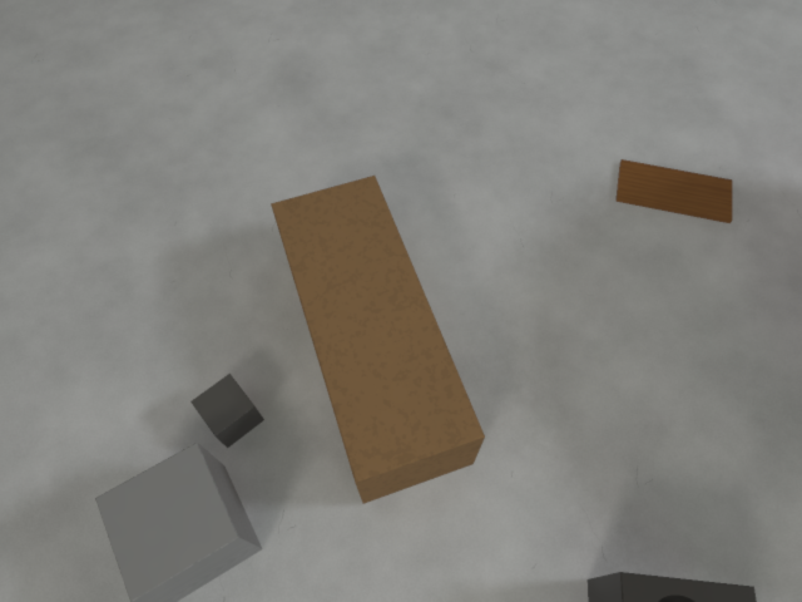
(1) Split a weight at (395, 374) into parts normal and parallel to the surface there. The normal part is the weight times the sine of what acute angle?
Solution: 90°.
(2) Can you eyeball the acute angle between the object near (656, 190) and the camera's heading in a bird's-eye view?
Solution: 75°.
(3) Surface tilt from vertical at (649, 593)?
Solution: 90°.
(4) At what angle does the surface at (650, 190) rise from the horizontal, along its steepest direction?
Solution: 0°.
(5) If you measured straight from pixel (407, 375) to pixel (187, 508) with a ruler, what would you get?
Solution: 11.3 centimeters.
